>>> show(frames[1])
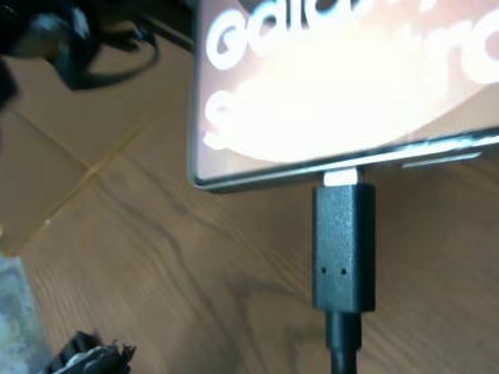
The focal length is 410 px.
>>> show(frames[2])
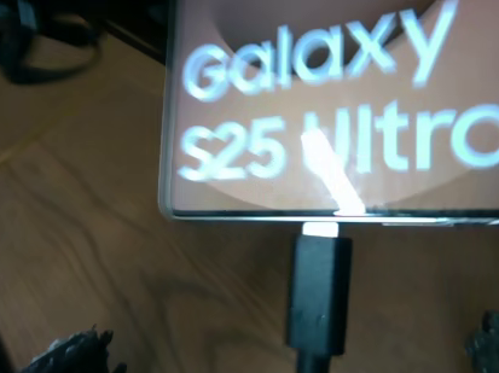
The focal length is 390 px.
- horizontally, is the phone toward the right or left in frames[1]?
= right
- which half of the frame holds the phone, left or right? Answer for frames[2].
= right
